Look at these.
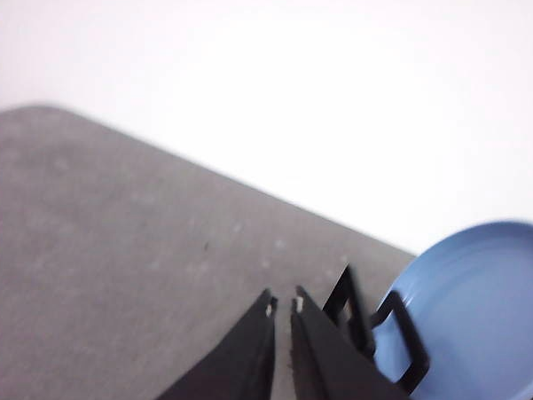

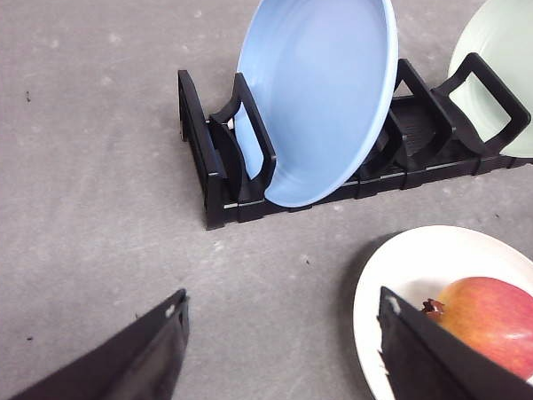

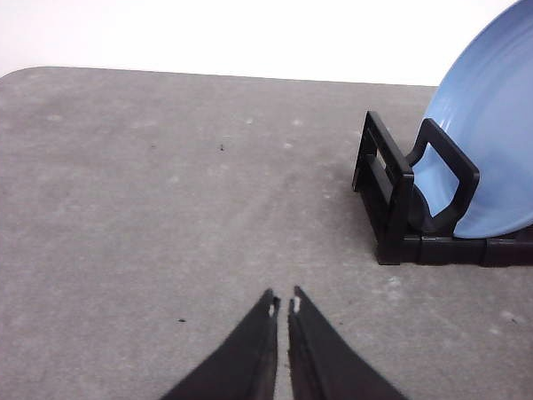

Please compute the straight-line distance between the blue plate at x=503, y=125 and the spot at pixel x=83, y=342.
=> 34.9 cm
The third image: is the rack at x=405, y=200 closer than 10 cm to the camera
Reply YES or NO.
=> NO
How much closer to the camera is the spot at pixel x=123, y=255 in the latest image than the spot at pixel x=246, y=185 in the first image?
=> 46.2 cm
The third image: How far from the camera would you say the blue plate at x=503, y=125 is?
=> 33.0 cm
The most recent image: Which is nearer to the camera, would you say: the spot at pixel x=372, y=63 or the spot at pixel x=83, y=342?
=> The spot at pixel x=83, y=342
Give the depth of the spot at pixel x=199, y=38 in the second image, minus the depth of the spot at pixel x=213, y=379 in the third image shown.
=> 44.3 cm
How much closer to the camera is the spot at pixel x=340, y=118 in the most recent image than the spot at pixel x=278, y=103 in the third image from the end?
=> 13.7 cm
